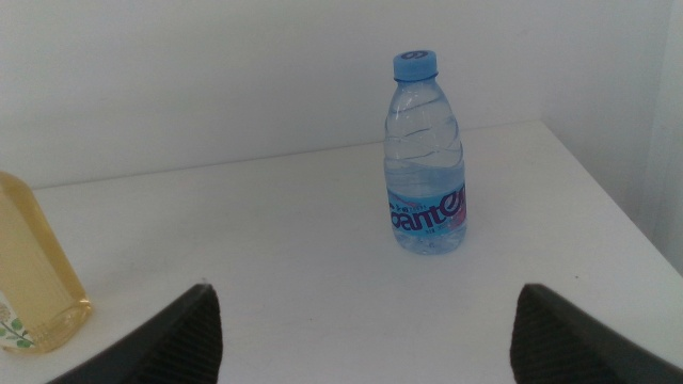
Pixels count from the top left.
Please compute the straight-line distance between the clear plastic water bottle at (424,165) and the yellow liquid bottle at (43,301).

Roughly 318 millimetres

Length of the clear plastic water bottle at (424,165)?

Roughly 163 millimetres

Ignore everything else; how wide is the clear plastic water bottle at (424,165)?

Roughly 61 millimetres

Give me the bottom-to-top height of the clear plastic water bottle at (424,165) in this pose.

Roughly 163 millimetres

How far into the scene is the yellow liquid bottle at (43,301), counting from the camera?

Roughly 382 millimetres

